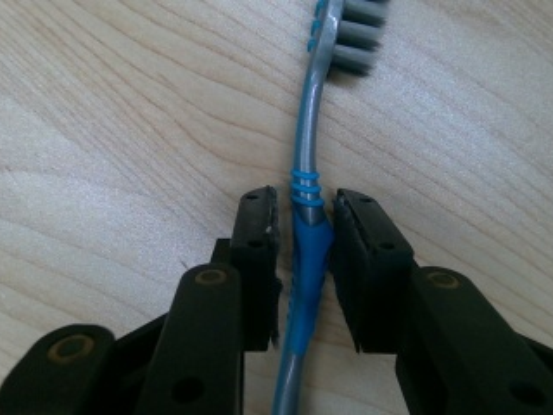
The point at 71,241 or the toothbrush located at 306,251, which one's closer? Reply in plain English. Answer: Depth-wise, of the toothbrush located at 306,251 and the point at 71,241, the nearer is the toothbrush located at 306,251.
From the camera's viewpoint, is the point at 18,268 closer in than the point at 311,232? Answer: no
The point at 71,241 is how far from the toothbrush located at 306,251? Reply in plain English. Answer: The distance separating the toothbrush located at 306,251 and the point at 71,241 is roughly 7.3 centimetres.
